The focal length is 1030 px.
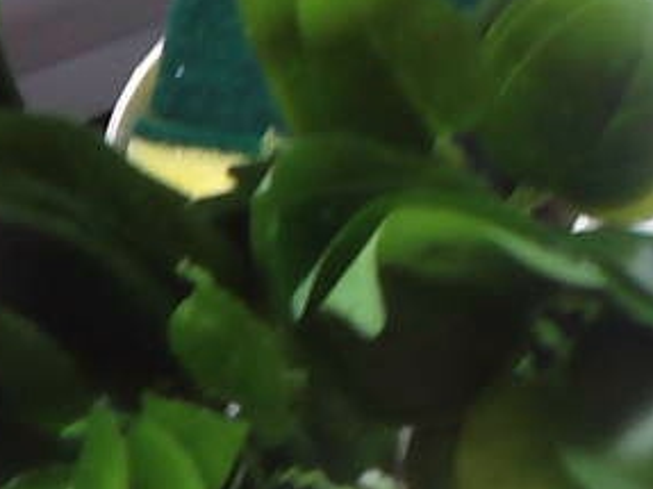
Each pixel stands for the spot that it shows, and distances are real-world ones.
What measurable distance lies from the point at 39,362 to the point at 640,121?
120 mm

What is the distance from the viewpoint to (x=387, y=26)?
18.1 cm

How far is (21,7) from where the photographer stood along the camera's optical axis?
1.851 feet

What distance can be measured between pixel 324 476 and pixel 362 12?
0.266 ft

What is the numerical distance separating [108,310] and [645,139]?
0.351 feet

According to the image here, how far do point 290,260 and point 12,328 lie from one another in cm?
5.2

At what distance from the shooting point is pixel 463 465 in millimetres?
203

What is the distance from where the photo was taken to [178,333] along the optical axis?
187mm

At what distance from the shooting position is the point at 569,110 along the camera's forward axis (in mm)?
197

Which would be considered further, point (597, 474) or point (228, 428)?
point (597, 474)

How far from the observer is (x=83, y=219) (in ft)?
0.652

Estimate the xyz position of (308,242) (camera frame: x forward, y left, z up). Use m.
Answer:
(0.173, 0.003, 0.000)

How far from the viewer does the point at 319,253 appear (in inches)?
6.80

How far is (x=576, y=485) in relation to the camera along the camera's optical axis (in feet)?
0.651

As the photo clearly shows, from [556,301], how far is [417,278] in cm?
3.5

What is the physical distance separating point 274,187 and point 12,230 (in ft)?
0.183

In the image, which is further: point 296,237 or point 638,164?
point 638,164

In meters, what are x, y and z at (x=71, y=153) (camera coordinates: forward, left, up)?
(0.216, 0.052, 0.019)

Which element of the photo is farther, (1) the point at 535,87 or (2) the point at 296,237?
(1) the point at 535,87

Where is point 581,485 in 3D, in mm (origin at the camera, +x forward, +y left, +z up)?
(196, -49, -47)

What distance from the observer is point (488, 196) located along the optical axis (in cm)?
18.2
